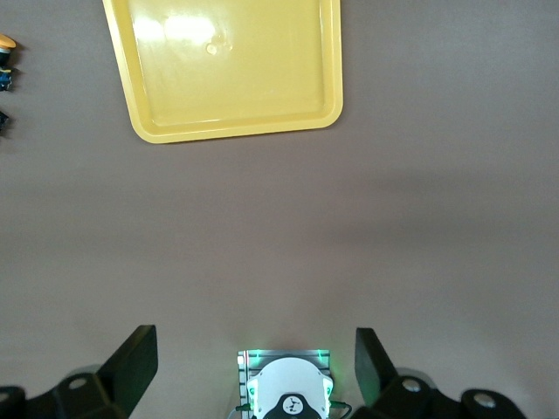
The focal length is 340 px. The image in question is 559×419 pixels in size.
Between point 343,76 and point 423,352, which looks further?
point 423,352

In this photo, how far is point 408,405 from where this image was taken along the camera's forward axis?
0.312 feet

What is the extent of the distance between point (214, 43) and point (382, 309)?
1.909ft

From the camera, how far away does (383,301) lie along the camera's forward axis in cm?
68.5

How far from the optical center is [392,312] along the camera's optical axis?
27.33 inches

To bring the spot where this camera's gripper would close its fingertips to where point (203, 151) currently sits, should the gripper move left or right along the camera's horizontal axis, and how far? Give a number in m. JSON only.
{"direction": "left", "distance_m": 0.122}

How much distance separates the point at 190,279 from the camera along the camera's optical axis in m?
0.661

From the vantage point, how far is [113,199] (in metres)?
0.603

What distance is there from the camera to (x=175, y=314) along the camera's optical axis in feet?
2.259

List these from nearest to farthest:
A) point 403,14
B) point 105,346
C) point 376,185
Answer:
point 403,14 < point 376,185 < point 105,346

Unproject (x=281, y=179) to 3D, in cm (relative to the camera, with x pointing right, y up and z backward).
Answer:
(0.0, 5.5, -59.5)

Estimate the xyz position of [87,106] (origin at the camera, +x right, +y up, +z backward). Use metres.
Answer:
(-0.317, 0.171, -0.547)

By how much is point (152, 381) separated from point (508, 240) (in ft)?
2.632

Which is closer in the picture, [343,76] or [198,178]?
[343,76]

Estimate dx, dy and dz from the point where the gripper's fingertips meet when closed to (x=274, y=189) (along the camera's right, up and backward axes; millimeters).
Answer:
(-2, 97, -437)

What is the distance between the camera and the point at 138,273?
2.149ft

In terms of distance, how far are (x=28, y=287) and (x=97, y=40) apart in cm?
49.1

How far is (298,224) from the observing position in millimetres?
624

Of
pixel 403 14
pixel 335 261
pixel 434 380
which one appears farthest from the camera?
pixel 434 380

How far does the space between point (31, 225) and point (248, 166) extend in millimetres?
420

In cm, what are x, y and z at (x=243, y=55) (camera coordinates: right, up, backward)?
(-6.0, 24.2, -52.4)

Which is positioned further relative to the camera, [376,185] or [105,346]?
[105,346]

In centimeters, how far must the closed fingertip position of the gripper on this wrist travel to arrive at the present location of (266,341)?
59.4

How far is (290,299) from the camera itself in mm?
680

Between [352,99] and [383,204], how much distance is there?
0.641ft

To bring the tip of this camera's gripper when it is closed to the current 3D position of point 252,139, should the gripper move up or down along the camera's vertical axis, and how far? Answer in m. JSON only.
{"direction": "up", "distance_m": 0.180}

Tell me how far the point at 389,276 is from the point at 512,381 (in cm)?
42.0
